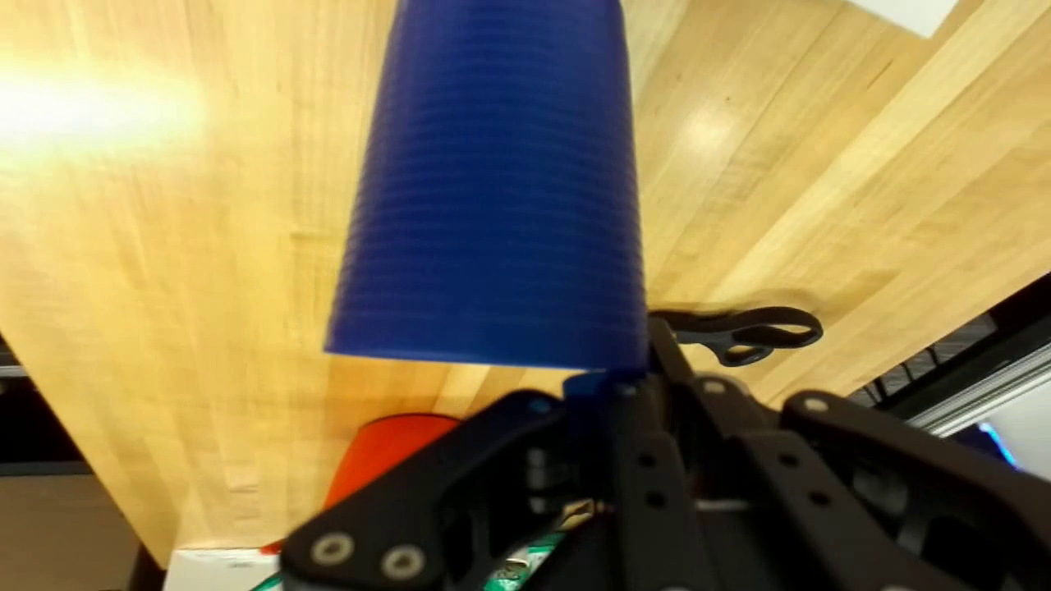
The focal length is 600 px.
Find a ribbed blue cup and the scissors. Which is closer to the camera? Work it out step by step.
Ribbed blue cup: at (490, 277), depth ≈ 11.7 cm
Scissors: at (742, 335), depth ≈ 38.3 cm
Compare the depths: 11.7 < 38.3
Closer: ribbed blue cup
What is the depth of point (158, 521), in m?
0.628
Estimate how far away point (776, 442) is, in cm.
10.1
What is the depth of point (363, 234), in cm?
13.2
